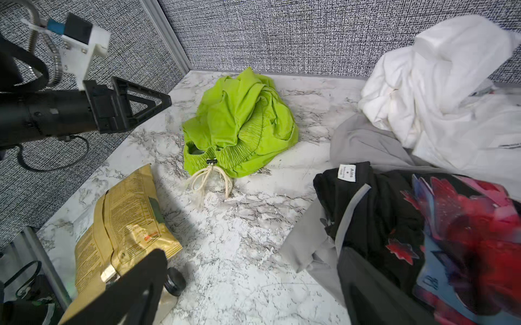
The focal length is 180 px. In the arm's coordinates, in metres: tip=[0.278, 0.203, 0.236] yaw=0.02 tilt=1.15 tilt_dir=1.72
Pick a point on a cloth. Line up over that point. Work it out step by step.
Cloth: pixel (243, 127)
Spot straight below the gripper: (294, 290)
Error right in the image ≈ -0.063 m
Error up in the image ≈ 0.263 m
Image right, in the arm's axes = (cos(yaw), sin(yaw)) = (cos(0.02), sin(0.02)) = (1.000, 0.020)
Image up, in the arm's axes = (-sin(yaw), cos(yaw)) = (-0.020, 1.000)
Move = error right × image right + error up × image up = -0.063 × (1.000, 0.020) + 0.263 × (-0.020, 1.000) = (-0.068, 0.262) m
Target = tip + move = (0.278, 0.203) + (-0.068, 0.262) = (0.210, 0.465) m
Length of the move = √((-0.068)² + 0.262²) = 0.271 m
Already lined up (within 0.02 m)? 0.271 ≥ 0.02, so no
